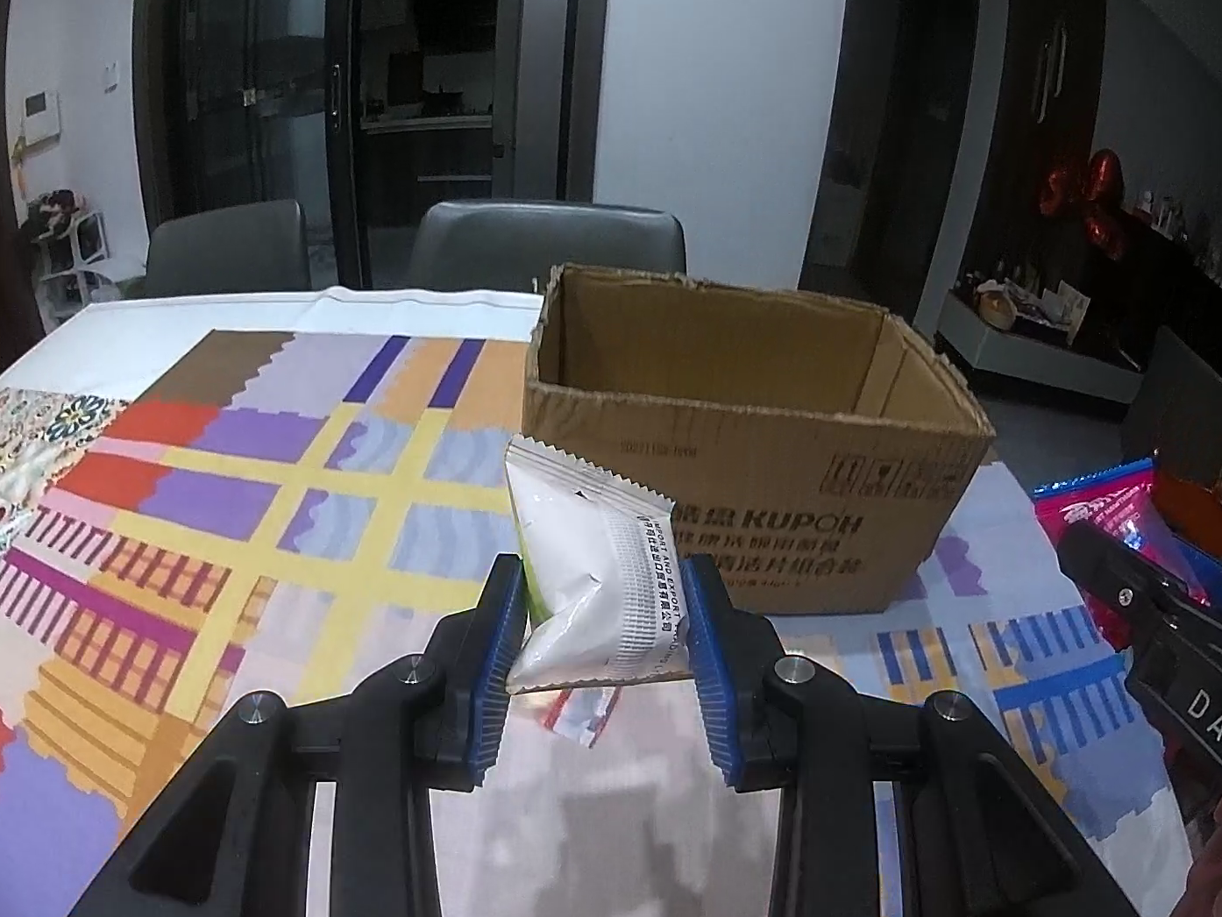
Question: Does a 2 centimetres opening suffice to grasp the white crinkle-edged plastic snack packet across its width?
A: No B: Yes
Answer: A: No

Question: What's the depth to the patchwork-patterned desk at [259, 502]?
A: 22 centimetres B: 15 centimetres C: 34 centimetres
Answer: C: 34 centimetres

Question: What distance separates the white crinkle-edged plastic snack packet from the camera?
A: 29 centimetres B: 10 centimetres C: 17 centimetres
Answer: B: 10 centimetres

